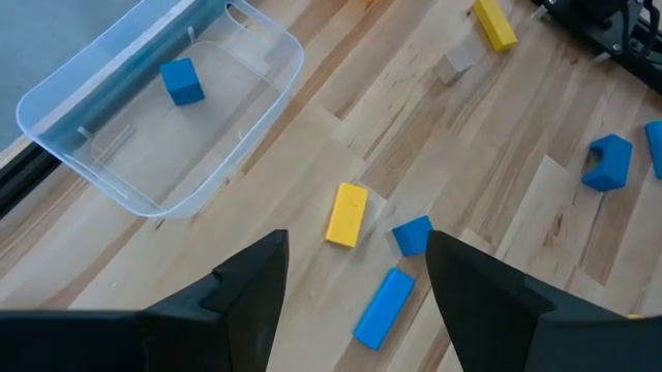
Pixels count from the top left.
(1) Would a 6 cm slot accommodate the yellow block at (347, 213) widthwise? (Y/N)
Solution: Y
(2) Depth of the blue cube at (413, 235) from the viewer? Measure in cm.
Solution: 32.5 cm or so.
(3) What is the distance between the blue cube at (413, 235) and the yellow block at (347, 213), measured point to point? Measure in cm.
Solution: Approximately 6.7 cm.
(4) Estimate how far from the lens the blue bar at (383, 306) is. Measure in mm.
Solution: I'd estimate 316 mm.
